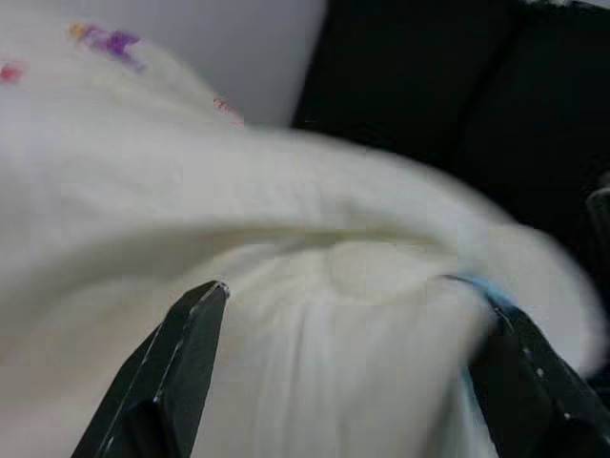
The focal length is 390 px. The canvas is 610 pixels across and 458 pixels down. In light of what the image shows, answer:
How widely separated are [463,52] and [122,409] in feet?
3.099

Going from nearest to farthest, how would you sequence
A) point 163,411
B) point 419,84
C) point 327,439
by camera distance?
1. point 163,411
2. point 327,439
3. point 419,84

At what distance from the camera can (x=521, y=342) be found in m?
0.080

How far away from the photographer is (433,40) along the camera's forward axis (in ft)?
2.754

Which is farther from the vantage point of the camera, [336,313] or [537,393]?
[336,313]

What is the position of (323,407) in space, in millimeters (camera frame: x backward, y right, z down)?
(-98, 4, 46)

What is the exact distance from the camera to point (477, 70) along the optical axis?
0.831 metres

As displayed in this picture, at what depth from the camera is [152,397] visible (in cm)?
6.9

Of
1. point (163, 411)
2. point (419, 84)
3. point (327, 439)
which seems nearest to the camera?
point (163, 411)

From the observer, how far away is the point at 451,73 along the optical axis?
0.844 m

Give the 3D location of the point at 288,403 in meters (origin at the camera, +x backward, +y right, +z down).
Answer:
(-0.101, -0.005, 0.047)

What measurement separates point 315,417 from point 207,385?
0.029 m

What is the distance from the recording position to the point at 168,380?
73mm

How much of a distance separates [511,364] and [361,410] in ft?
0.119

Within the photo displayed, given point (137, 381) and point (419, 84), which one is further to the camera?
point (419, 84)

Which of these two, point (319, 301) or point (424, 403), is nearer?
point (424, 403)

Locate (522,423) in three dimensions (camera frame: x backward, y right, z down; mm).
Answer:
(-76, 43, 39)

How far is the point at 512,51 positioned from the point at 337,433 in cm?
94.0

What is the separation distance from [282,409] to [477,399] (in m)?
0.049

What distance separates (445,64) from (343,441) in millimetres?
904

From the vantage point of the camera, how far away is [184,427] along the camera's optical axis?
0.076 meters

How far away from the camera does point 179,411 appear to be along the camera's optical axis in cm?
7.5

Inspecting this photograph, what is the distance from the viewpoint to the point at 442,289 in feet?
0.302
